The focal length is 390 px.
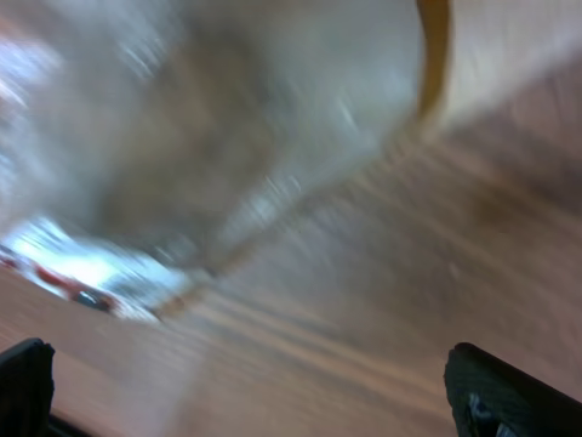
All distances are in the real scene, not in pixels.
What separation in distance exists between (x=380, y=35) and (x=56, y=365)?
9.25 inches

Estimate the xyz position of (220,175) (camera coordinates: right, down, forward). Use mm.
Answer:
(-23, -14, 124)

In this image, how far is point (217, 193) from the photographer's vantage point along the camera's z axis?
128 mm

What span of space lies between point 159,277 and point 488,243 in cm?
11.8

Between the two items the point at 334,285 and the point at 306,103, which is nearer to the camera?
the point at 306,103

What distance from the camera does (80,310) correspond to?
0.180 m

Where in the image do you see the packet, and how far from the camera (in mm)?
(117, 145), 126 mm

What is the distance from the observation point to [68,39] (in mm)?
110

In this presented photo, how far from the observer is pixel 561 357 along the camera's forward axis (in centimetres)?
13.5

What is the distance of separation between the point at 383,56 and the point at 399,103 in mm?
12

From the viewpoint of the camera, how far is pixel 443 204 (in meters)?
0.115

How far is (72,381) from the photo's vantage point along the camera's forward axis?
22.1cm

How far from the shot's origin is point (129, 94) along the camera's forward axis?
0.116 metres

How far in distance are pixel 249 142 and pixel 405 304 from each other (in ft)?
0.247

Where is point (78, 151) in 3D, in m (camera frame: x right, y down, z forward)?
(-0.075, -0.024, 0.131)

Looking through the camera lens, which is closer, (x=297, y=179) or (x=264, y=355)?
(x=297, y=179)

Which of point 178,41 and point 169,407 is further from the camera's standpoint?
point 169,407

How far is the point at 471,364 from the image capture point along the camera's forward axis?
89mm
